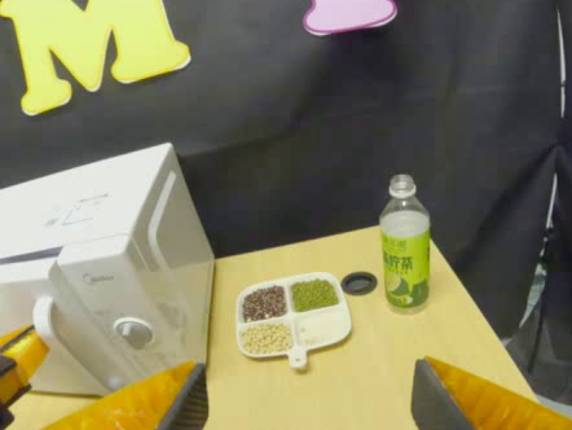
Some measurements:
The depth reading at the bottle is 45.5 centimetres.
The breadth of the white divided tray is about 16.1 centimetres.
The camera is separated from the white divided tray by 52.7 centimetres.
